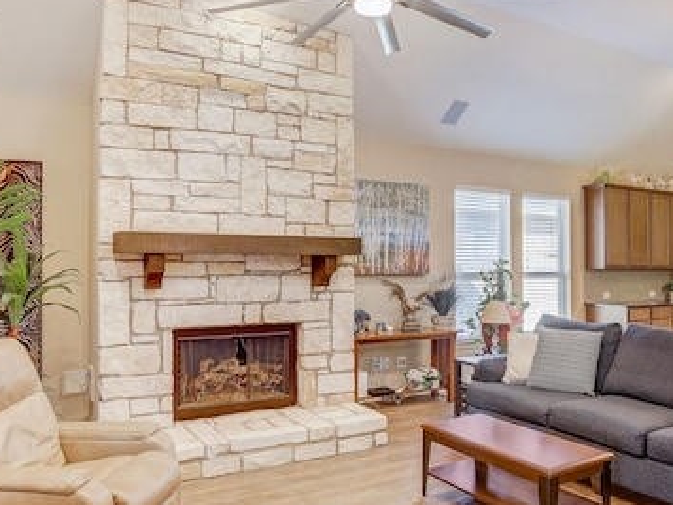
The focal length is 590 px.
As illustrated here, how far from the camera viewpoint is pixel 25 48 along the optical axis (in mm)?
4352

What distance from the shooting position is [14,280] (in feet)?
13.1

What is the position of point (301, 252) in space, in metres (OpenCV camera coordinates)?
(-0.26, 0.00, 4.52)

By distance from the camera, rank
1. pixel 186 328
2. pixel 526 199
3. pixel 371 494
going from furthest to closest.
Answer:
pixel 526 199, pixel 186 328, pixel 371 494

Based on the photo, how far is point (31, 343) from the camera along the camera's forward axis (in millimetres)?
4402

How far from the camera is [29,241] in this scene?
15.0ft

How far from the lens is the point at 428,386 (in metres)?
5.81

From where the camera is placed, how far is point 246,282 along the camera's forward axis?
4579 millimetres

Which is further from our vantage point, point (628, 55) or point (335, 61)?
point (628, 55)

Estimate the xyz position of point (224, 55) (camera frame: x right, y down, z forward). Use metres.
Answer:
(-0.83, -1.46, 4.50)

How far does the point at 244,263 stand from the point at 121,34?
180cm

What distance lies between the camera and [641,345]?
397cm

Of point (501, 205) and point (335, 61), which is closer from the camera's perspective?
point (335, 61)

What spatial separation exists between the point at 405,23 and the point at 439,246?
238 cm

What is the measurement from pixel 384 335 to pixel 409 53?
2536mm

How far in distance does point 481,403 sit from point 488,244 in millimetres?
2679

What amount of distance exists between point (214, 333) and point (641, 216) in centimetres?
562

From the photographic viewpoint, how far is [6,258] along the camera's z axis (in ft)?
14.4

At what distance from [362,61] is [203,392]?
3.07 metres

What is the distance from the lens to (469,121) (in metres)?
6.11

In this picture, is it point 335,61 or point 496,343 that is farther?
point 496,343

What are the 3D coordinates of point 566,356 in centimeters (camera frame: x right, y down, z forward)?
(165, 75, 416)

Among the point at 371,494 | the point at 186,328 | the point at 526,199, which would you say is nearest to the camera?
the point at 371,494
